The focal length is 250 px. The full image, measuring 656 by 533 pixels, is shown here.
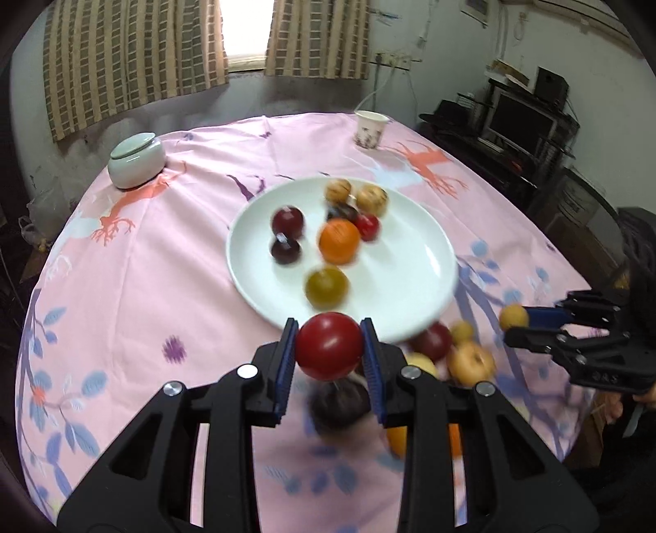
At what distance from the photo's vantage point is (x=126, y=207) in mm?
335

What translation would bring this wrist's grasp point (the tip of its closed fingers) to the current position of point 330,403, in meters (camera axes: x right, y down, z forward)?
(0.002, 0.069, 0.032)

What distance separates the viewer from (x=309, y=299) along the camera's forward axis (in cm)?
22.2

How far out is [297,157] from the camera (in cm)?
47.0

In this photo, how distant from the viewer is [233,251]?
24.5 cm

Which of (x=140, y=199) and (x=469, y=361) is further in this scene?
(x=140, y=199)

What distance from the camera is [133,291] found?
0.745ft

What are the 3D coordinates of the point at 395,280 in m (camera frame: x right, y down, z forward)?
(0.074, 0.022, 0.270)

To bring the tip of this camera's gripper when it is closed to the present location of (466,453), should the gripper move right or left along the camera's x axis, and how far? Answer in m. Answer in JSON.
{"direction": "right", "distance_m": 0.042}

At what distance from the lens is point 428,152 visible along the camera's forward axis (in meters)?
0.522

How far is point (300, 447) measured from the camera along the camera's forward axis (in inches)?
6.01

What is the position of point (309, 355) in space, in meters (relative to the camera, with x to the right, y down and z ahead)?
(-0.008, 0.039, 0.099)

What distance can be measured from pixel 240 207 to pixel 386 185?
245 millimetres

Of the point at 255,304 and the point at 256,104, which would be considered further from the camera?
the point at 256,104

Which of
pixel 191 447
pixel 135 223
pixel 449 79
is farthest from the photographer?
pixel 449 79

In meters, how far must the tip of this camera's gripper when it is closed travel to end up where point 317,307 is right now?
0.097

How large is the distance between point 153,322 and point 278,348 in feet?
0.663

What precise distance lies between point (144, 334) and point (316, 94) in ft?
3.937

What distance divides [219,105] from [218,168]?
762 millimetres

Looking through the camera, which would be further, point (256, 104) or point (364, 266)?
point (256, 104)

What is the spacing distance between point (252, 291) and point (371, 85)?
125.7 cm

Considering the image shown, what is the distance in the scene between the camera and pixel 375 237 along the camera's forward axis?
0.992 ft

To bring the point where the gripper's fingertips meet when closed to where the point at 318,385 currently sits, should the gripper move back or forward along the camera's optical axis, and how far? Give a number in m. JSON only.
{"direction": "forward", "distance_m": 0.059}

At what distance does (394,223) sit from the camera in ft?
1.100

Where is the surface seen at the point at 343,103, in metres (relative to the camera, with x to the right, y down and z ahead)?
(0.079, -0.783, 1.087)

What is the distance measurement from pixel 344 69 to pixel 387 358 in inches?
44.84

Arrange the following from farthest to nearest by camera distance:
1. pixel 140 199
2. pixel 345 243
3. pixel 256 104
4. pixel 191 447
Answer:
pixel 256 104 → pixel 140 199 → pixel 345 243 → pixel 191 447
